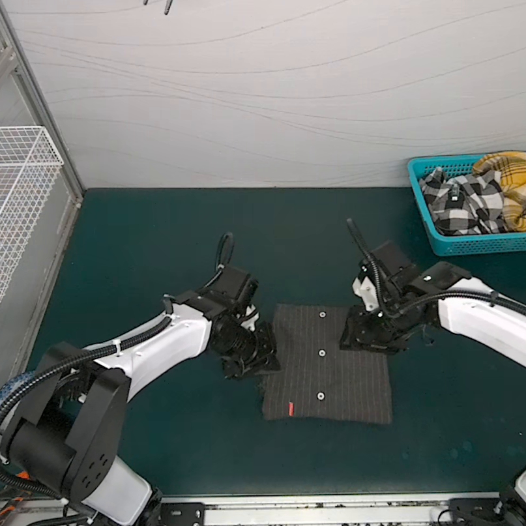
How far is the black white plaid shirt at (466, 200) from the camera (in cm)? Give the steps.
Actual size: about 18.1 cm
Endpoints: (426, 200), (505, 200)
Apparent size = 505 - 426 = 79 px
Focal length: about 480 px
Distance = focal length * actual size / apparent size = 480 * 18.1 / 79 = 110.0 cm
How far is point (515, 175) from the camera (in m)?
1.104
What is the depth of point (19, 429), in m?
0.458
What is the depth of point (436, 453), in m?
0.828
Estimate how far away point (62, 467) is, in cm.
43.8
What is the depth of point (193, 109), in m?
1.093
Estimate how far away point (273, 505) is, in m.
0.782
